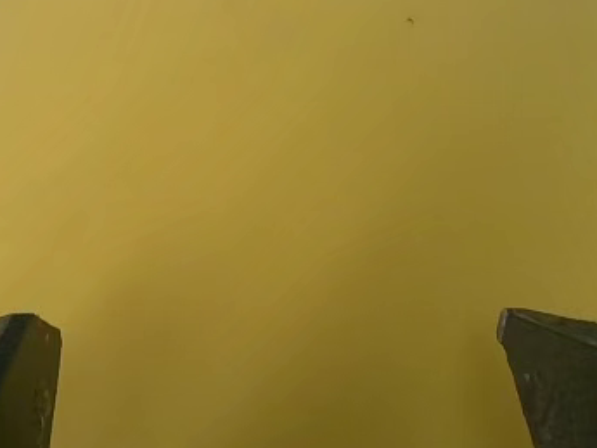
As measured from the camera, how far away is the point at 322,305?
12.3 centimetres

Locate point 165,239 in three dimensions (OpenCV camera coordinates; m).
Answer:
(-0.027, 0.003, 0.135)

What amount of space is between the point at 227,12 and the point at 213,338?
0.079 meters

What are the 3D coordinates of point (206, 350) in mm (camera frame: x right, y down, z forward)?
(-16, 22, 120)

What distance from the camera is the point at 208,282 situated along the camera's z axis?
0.129 meters

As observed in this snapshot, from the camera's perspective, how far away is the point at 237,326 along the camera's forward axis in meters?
0.123

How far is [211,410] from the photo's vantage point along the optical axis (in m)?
0.110

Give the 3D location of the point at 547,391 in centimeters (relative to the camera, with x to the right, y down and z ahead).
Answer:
(3.2, 2.2, 9.2)

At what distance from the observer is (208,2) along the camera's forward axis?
6.39 inches

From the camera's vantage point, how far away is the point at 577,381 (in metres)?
0.084

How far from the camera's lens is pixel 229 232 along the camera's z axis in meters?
0.135

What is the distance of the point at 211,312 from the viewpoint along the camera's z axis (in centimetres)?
12.5

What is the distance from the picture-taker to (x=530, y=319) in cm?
9.7
